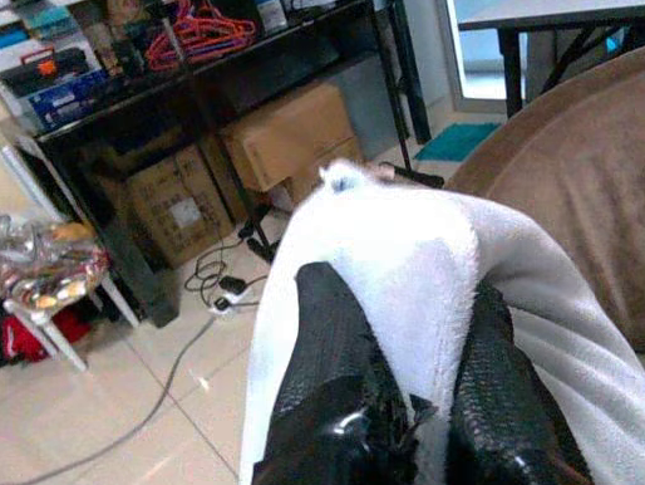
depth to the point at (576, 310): 114 millimetres
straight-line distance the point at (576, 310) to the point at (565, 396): 20 millimetres
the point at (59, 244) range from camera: 1518 millimetres
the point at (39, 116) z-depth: 1652 millimetres
